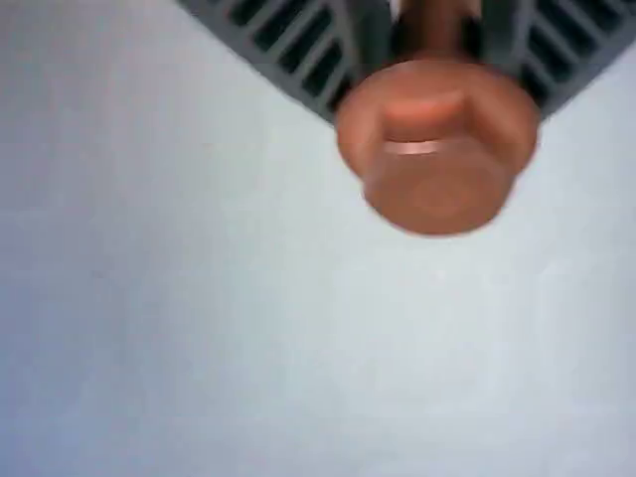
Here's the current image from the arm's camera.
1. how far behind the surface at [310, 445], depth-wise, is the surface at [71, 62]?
around 2.4 in
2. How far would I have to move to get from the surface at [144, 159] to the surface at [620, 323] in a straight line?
around 14.1 in
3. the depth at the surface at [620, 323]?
around 12.0 in
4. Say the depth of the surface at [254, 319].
around 12.4 in
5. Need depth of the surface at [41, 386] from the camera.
around 12.2 in
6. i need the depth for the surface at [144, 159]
around 13.4 in
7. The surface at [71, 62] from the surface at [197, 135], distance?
around 4.8 in
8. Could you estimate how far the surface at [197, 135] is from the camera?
around 13.4 in
